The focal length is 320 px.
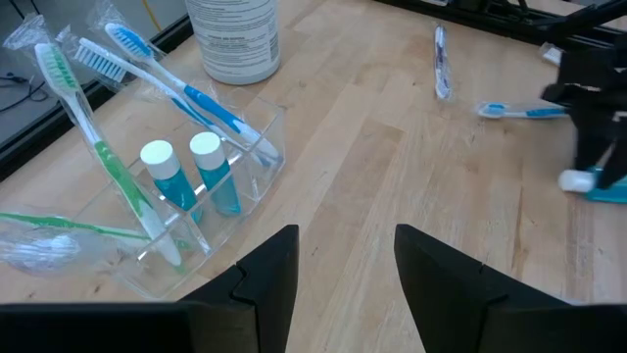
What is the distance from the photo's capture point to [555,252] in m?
0.299

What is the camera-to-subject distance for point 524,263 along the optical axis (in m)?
0.292

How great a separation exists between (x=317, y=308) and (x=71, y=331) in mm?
244

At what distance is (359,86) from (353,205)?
0.184 metres

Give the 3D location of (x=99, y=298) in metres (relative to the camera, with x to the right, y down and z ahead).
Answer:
(-0.179, 0.098, 0.259)

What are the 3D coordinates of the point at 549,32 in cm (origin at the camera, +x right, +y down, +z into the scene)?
(35.8, -22.5, 48.2)

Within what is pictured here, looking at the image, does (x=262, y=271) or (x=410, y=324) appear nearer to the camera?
(x=262, y=271)

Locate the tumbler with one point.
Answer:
(186, 167)

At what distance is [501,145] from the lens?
375 mm

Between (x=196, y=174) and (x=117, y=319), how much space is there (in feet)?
1.034

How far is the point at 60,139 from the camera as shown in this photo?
0.350 metres

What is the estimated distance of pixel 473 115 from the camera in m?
0.402

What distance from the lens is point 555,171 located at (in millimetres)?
356

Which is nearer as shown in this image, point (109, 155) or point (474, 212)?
point (109, 155)

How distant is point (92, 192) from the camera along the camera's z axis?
316 mm

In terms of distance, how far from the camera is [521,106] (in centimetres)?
41.4

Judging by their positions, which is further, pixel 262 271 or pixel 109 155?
pixel 109 155
